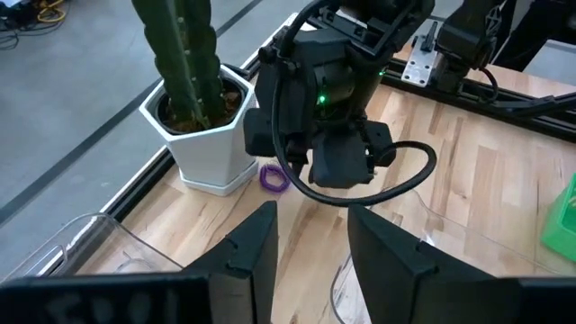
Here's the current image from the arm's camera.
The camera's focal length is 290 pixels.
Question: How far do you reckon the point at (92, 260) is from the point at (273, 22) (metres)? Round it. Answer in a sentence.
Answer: The direct distance between the point at (92, 260) and the point at (273, 22) works out to 2.37m.

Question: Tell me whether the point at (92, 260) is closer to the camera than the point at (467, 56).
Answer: Yes

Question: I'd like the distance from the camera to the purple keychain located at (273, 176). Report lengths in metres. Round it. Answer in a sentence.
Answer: The distance from the camera to the purple keychain located at (273, 176) comes out to 0.46m.

